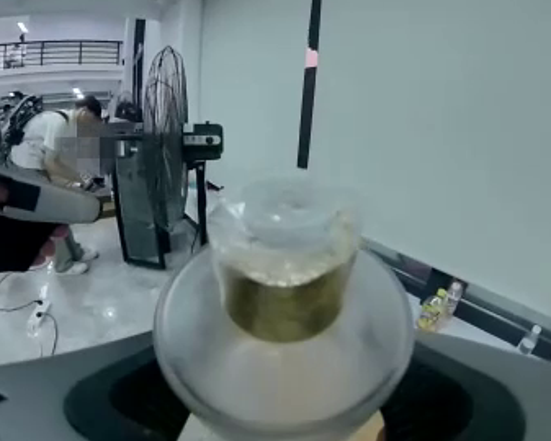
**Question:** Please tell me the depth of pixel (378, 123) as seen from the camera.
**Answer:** Somewhere near 1001 millimetres.

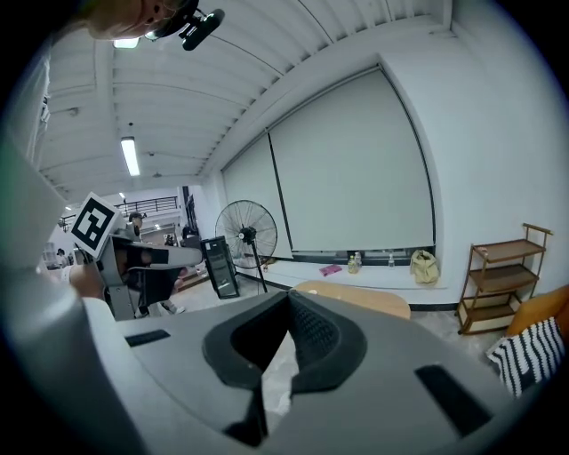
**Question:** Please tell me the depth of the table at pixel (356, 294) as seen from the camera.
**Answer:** Somewhere near 930 millimetres.

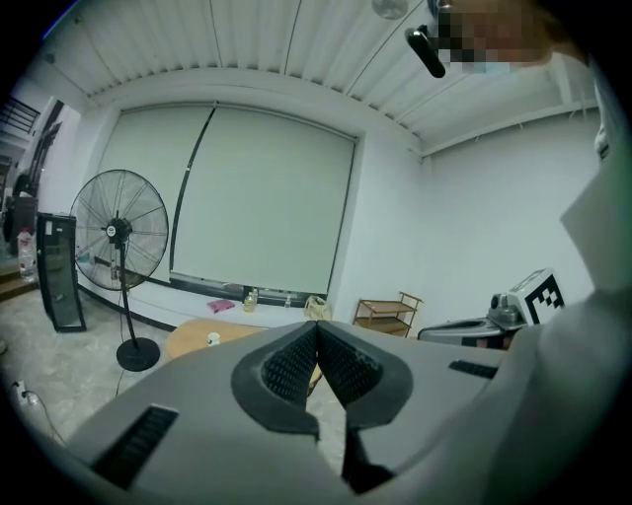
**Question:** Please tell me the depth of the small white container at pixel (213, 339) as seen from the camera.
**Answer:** Somewhere near 700 millimetres.

